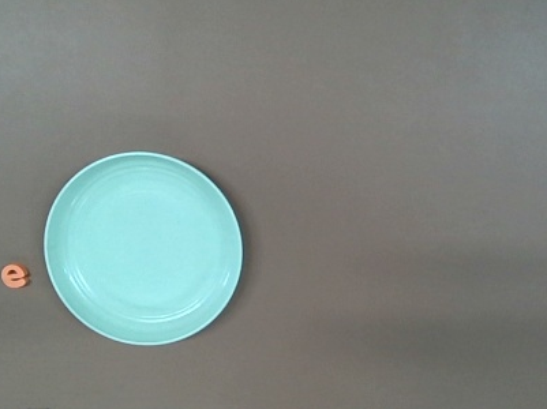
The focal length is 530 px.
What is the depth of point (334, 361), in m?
0.567
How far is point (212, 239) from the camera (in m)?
0.539
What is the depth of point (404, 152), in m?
0.521
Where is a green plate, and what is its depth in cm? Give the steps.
Location: (145, 247)
Edge pixels: (44, 248), (243, 248)
Apparent size = 243 - 44 = 199 px
Physical size ≈ 19.9 cm
Depth = focal length × physical size / apparent size = 530 × 19.9 / 199 = 53.0 cm
